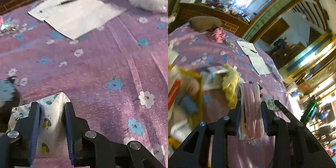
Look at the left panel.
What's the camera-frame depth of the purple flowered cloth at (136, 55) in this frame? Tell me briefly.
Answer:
Approximately 9 inches.
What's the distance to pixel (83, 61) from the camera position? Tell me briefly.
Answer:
That's 10 inches.
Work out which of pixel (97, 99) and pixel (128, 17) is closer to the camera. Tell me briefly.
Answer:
Pixel (97, 99) sits closer.
